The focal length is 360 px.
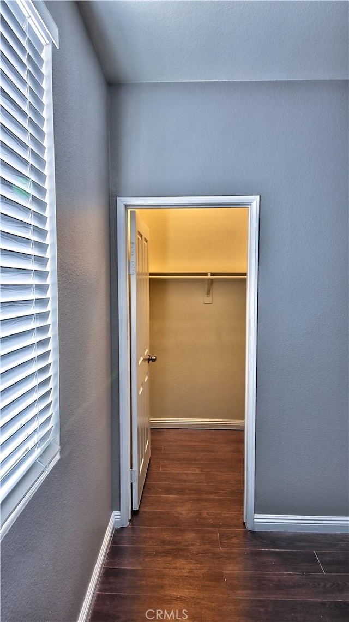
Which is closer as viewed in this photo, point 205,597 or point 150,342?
point 205,597

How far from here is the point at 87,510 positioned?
5.41 ft

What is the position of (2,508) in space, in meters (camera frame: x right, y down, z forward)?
(-0.41, 0.47, 0.86)

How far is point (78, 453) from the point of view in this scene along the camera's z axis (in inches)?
60.3

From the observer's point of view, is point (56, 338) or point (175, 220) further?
point (175, 220)

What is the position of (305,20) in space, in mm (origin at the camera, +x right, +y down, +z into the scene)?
(591, -1313, 1634)

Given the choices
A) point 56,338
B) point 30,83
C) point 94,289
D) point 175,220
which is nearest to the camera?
point 30,83

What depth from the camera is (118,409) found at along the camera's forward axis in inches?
88.0

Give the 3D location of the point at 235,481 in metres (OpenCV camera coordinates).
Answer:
(0.46, 1.30, 2.75)

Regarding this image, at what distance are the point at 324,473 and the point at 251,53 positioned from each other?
239 cm

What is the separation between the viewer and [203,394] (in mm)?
3783

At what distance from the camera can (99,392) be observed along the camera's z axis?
1.91 m

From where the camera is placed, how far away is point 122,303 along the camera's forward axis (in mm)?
2199

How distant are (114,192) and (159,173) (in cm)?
29

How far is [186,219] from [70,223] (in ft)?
7.85

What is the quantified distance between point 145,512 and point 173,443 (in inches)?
42.3

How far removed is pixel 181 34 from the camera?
1.70 meters

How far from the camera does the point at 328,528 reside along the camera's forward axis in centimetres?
222

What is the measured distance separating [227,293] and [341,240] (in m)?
1.65

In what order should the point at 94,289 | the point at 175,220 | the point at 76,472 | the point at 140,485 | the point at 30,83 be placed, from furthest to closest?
the point at 175,220
the point at 140,485
the point at 94,289
the point at 76,472
the point at 30,83

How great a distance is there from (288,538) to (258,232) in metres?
1.84

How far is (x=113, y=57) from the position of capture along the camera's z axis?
186cm
